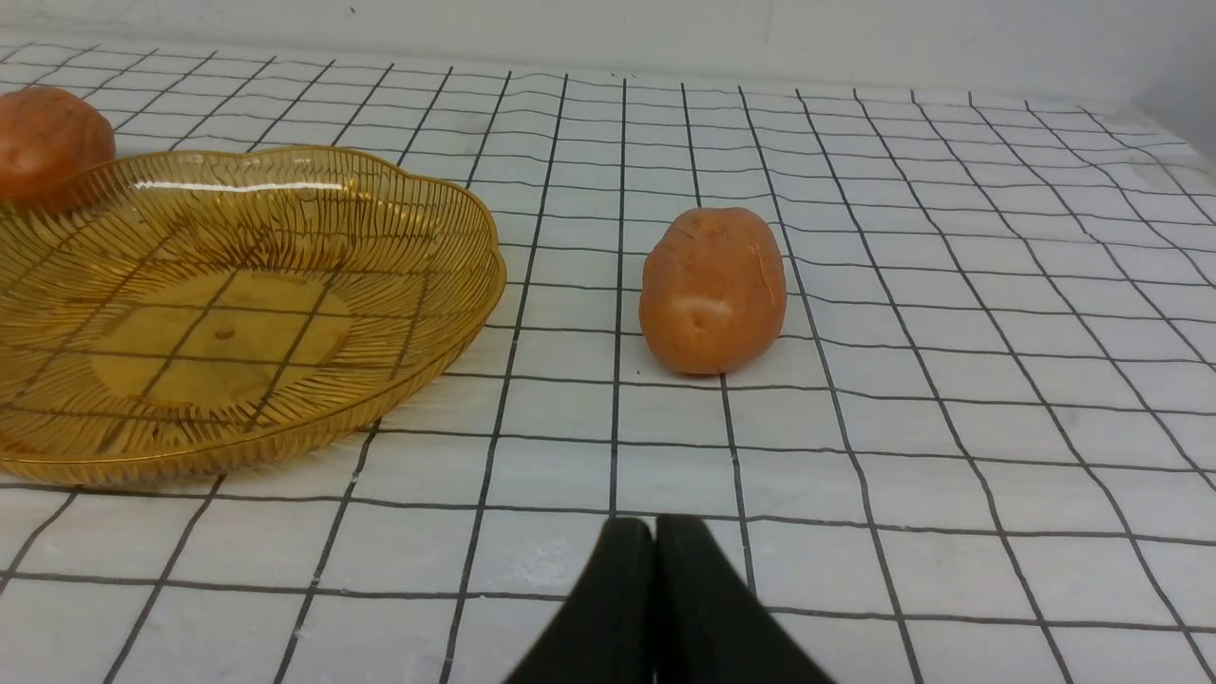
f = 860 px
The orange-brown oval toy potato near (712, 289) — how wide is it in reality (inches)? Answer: Around 2.5 inches, I'd say.
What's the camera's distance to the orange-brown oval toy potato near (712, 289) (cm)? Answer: Close to 35.2 centimeters.
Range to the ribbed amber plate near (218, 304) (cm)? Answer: Approximately 40.6 centimeters.
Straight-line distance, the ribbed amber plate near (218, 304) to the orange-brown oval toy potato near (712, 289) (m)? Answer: About 0.233 meters, straight-line.
